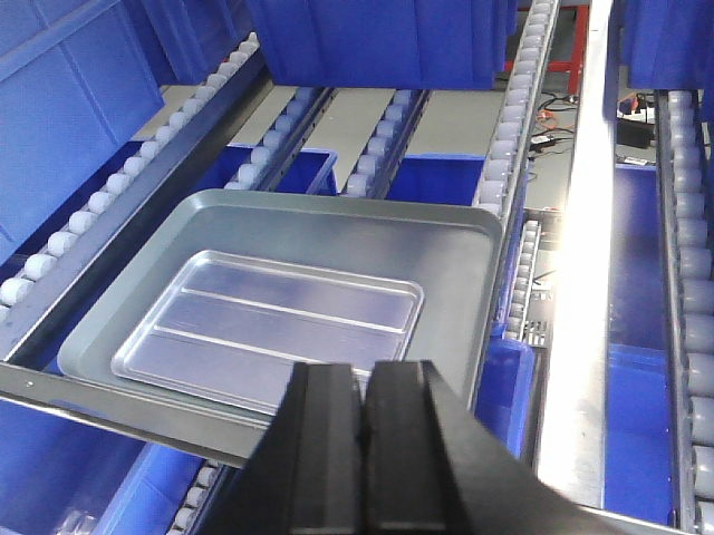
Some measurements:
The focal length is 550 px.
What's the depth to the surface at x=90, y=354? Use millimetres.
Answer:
Maybe 525 millimetres.
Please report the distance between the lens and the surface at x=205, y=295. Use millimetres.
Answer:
Close to 556 millimetres.
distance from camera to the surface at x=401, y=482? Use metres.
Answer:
Close to 0.080 metres.
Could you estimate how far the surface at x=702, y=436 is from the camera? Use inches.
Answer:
It's 13.8 inches away.
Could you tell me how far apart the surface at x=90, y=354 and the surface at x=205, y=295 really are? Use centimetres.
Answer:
Looks like 11.7 centimetres.
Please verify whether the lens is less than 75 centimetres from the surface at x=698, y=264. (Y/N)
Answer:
Y
